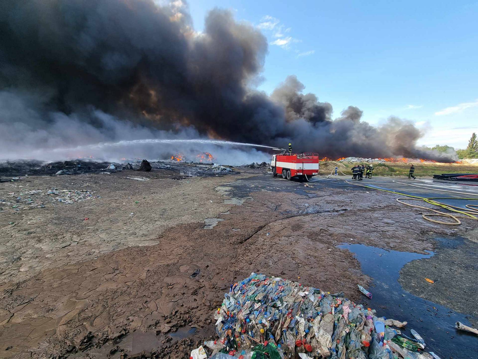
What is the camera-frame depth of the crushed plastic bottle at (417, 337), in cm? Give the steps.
Edges: (410, 329), (424, 346)
Physical size parallel to the image plane ≈ 25.8 cm
Size in pixels = √((424 − 410)² + (346 − 329)²) = 22 px
Focal length ≈ 190 px
Distance = focal length × physical size ÷ size in pixels = 190 × 25.8 ÷ 22 = 222.8 cm
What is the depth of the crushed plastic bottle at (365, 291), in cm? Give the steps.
Edges: (357, 285), (372, 297)
Physical size parallel to the image plane ≈ 29.7 cm
Size in pixels = √((372 − 357)² + (297 − 285)²) = 19 px
Distance = focal length × physical size ÷ size in pixels = 190 × 29.7 ÷ 19 = 297.0 cm
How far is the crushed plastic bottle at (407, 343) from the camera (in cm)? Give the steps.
Edges: (392, 337), (422, 349)
Physical size parallel to the image plane ≈ 34.2 cm
Size in pixels = √((422 − 392)² + (349 − 337)²) = 32 px
Distance = focal length × physical size ÷ size in pixels = 190 × 34.2 ÷ 32 = 203.1 cm
